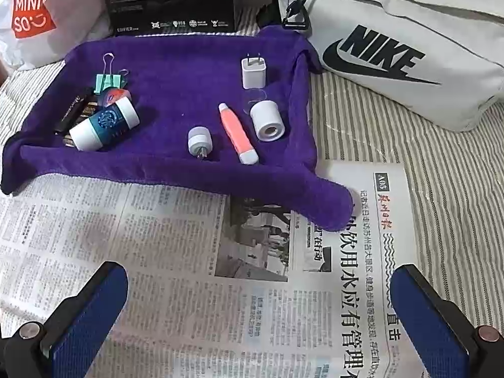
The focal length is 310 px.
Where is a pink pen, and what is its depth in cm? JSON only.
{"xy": [238, 134], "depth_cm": 30.5}
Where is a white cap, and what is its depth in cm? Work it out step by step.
Pixel: (268, 120)
Endpoints: (260, 101), (274, 140)
Apparent span = √((274 − 260)² + (140 − 101)²) = 41 px
Real span ≈ 4.2 cm
Depth = focal length × real span / apparent span = 310 × 4.2 / 41 = 31.8 cm
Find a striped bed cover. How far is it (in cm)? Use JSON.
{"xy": [480, 197], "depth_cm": 28.1}
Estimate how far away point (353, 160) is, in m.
0.308
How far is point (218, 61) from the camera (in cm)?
38.5
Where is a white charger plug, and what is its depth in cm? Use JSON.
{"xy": [254, 72], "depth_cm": 34.1}
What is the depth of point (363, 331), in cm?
21.0
